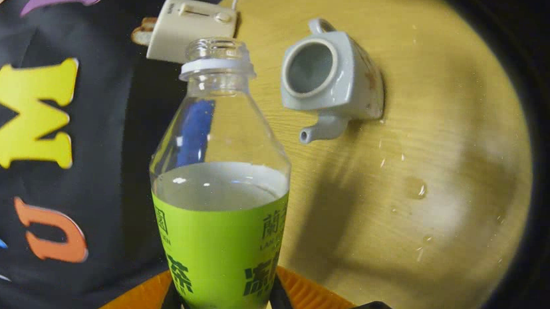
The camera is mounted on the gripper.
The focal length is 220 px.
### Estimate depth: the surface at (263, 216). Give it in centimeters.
7.3 cm.

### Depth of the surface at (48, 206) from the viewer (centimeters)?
32.0 cm.

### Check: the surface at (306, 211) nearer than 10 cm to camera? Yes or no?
No.

